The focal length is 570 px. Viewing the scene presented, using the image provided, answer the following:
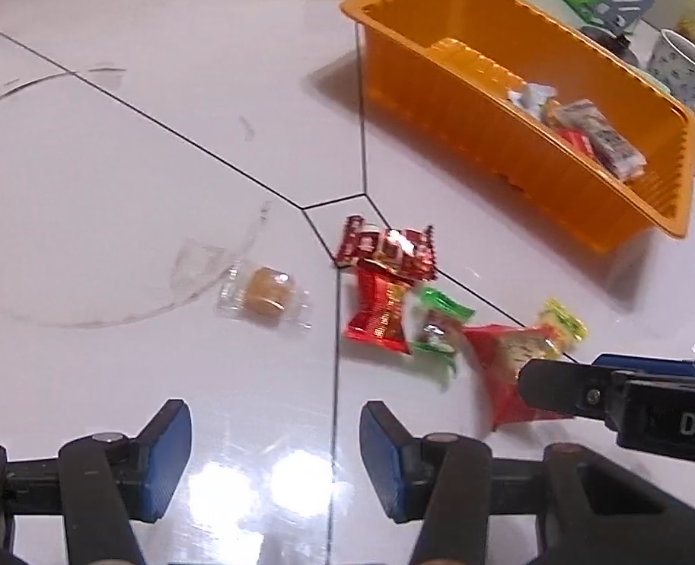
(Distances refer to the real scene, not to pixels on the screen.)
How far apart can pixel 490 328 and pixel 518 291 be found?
0.054m

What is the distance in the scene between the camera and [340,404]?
0.871 feet

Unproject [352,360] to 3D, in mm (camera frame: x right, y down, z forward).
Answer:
(3, 39, 281)

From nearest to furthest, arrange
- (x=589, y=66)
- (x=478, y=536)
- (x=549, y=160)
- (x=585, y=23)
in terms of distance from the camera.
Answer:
1. (x=478, y=536)
2. (x=549, y=160)
3. (x=589, y=66)
4. (x=585, y=23)

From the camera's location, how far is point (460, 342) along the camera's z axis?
0.303 m

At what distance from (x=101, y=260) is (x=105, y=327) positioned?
0.041 meters

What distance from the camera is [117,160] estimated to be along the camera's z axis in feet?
1.037

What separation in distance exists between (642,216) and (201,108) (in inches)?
11.84

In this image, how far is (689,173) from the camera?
14.40 inches

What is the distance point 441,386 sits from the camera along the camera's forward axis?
286 millimetres

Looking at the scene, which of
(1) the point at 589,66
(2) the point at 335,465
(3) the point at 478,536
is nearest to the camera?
(3) the point at 478,536

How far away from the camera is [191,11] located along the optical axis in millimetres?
434

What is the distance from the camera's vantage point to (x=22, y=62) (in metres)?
0.348

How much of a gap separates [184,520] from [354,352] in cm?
11.7

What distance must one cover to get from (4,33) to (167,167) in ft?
0.713

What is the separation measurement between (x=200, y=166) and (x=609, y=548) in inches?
12.34

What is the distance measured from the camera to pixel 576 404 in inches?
7.31

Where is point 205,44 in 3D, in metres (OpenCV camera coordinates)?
(-0.108, -0.187, 0.408)

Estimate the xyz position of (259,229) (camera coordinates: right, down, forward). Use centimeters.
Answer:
(-4.9, -3.0, 31.4)

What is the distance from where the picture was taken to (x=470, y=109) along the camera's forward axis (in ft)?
1.190

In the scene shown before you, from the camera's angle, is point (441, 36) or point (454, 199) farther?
point (441, 36)

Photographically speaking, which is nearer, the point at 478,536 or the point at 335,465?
the point at 478,536

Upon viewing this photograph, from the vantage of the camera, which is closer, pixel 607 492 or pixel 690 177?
pixel 607 492
